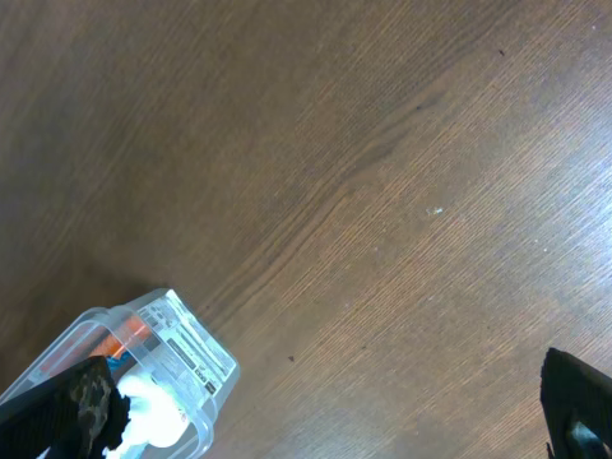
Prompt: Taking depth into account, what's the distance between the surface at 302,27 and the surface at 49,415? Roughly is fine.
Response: 32 cm.

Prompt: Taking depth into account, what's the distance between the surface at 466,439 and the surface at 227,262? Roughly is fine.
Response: 26 cm.

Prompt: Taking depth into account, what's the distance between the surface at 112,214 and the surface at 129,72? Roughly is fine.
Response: 13 cm.

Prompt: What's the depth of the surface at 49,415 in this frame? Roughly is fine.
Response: 7 cm.

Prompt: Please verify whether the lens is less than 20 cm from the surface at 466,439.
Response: No.

